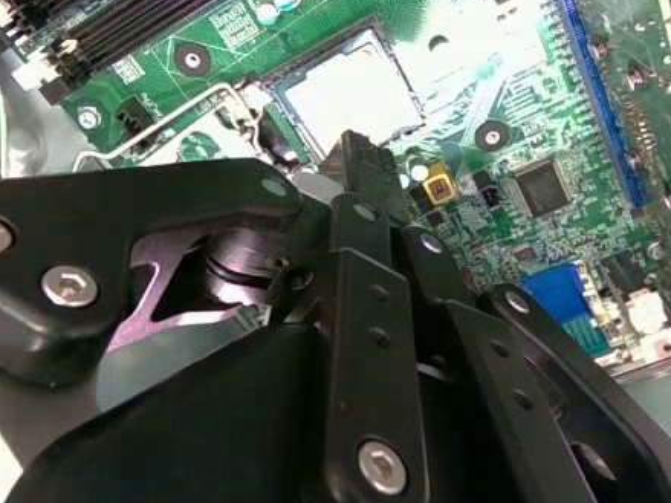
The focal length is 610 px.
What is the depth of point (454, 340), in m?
0.096
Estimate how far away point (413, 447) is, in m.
0.068
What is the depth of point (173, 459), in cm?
6.1
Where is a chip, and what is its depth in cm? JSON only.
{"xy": [541, 188], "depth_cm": 22.2}
